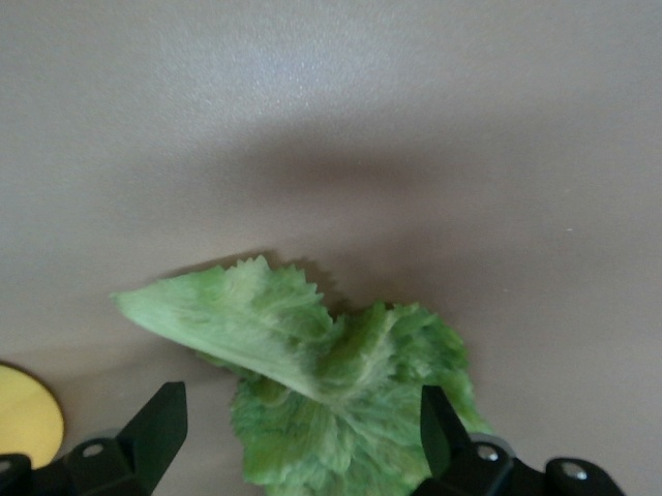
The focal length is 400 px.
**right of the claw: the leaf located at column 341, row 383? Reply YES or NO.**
YES

